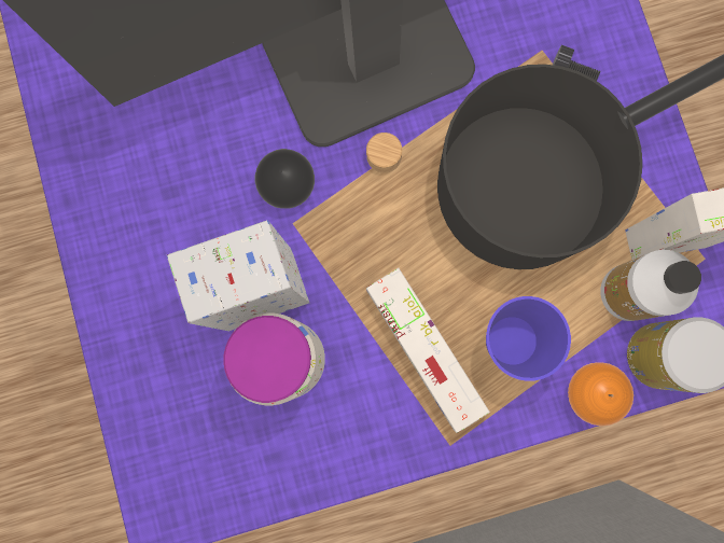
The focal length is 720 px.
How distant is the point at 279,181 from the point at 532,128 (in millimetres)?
303

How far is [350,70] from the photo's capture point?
0.842 metres

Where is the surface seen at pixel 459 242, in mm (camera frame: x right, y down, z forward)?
(112, -33, 822)

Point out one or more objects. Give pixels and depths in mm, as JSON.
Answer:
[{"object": "pot", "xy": [555, 157], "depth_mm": 828}, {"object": "can", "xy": [683, 354], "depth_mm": 692}, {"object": "box", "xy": [427, 350], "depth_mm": 771}]

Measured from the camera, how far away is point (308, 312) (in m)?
0.818

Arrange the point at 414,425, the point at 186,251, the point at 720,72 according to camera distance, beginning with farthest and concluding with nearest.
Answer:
the point at 414,425
the point at 720,72
the point at 186,251

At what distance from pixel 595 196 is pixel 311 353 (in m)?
0.381

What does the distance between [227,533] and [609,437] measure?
1063 mm

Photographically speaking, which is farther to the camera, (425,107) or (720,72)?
(425,107)

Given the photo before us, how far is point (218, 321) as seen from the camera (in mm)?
706

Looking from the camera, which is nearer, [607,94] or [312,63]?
[607,94]

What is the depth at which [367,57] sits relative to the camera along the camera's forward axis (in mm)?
785

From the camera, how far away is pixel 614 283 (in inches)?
29.99

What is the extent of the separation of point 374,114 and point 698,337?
16.71 inches

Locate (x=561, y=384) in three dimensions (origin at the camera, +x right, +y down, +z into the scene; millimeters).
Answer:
(224, 126, 800)

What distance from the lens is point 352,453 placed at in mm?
797

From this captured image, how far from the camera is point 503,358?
0.801m

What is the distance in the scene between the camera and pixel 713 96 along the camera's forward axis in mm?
1678
